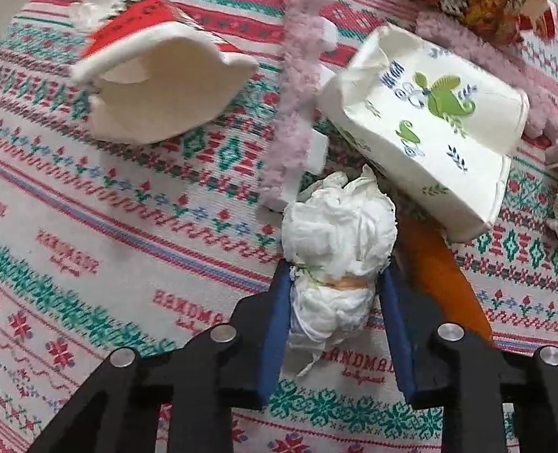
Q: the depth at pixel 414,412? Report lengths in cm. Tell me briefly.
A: The distance between the lens and pixel 414,412 is 12.5 centimetres.
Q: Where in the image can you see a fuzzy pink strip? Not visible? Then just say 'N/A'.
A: 295,80
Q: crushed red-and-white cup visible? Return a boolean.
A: True
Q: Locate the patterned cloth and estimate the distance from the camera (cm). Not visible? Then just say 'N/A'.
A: 96,235, 13.7 centimetres
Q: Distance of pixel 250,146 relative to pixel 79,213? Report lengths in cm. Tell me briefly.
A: The distance separating pixel 79,213 and pixel 250,146 is roughly 8.7 centimetres.
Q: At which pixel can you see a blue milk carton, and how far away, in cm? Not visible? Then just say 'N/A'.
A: N/A
